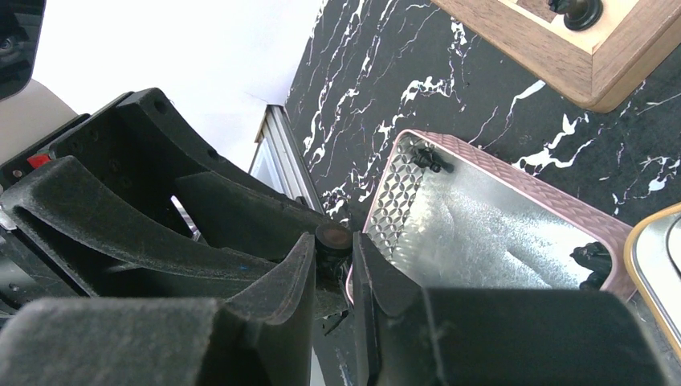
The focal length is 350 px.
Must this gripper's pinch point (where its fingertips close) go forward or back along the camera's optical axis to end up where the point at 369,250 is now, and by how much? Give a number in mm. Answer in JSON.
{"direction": "back", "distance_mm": 29}

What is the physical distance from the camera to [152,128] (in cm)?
15.1

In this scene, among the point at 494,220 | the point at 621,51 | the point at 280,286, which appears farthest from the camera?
the point at 494,220

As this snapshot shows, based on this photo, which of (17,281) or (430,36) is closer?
(17,281)

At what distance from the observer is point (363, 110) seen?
1.321 feet

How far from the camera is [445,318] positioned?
3.3 cm

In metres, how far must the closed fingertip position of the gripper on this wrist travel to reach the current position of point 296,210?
0.030

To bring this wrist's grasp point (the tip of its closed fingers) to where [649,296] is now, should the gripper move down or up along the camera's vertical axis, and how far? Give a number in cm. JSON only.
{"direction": "down", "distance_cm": 2.0}

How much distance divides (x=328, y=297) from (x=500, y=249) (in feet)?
0.522

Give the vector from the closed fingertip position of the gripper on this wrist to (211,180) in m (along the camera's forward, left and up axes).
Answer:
(0.012, 0.058, 0.026)

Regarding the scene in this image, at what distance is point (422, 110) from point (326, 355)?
33.9 cm

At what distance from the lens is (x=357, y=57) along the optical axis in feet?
1.359

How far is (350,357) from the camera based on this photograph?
42.5cm

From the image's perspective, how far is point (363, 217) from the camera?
401mm

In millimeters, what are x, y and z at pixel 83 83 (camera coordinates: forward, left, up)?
(500, 374, 165)

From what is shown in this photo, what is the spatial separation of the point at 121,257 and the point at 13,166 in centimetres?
4.8

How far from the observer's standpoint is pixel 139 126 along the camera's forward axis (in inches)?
5.94

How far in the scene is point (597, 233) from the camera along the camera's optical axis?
0.534ft

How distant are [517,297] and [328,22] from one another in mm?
504

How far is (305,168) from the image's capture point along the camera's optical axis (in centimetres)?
54.2

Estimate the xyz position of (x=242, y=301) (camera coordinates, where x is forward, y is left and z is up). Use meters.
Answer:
(0.078, 0.022, -0.023)

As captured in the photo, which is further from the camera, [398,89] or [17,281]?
[398,89]

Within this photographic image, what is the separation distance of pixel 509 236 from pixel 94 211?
24.1cm

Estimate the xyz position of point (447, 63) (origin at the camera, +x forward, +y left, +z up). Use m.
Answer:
(0.298, -0.092, 0.114)

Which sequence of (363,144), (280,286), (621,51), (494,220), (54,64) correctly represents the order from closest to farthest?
(280,286)
(621,51)
(494,220)
(363,144)
(54,64)

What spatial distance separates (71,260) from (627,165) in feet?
0.857

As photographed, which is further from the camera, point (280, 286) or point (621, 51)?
point (621, 51)
